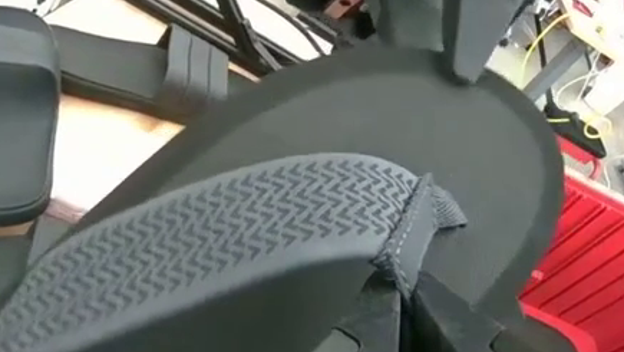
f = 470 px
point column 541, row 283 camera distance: 0.56 metres
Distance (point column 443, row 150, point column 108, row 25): 0.60 metres
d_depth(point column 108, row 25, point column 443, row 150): 0.48 metres
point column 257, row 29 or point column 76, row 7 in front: point column 76, row 7
